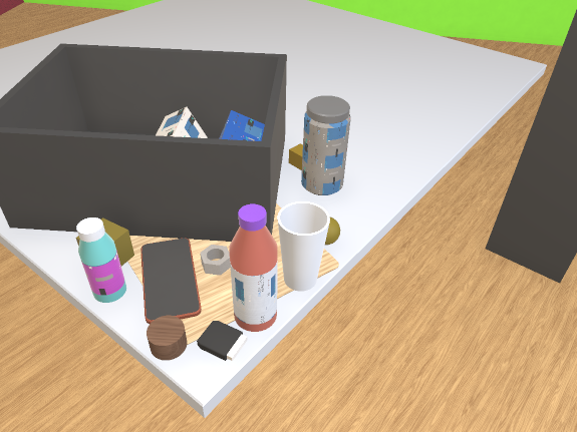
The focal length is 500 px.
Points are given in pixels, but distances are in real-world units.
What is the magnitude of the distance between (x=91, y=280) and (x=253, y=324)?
213 mm

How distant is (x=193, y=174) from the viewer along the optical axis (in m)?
0.676

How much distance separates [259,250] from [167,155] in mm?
207

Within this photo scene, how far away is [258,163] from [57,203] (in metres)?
0.308

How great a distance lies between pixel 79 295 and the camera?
667mm

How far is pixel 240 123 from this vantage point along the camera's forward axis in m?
0.856

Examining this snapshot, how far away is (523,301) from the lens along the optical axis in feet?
5.903

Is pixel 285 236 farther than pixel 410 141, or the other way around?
pixel 410 141

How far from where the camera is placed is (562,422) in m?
1.451

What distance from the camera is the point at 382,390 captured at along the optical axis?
4.975ft

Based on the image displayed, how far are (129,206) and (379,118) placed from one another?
56.7 cm

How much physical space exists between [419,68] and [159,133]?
2.341ft

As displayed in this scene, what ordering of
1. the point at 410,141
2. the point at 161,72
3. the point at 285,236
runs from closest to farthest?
1. the point at 285,236
2. the point at 161,72
3. the point at 410,141

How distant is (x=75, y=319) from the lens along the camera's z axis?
5.560ft

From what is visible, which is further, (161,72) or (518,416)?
(518,416)

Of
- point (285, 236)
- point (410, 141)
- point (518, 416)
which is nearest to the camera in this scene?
point (285, 236)

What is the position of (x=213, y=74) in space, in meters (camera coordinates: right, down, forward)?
(-0.133, -0.251, 0.887)

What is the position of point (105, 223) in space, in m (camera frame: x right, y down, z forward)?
(-0.257, 0.010, 0.703)

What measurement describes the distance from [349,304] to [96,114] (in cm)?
112.3

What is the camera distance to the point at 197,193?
69.6 centimetres

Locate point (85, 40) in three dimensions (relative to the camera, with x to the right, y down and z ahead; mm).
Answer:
(-543, -470, 1341)

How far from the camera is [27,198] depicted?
0.724m
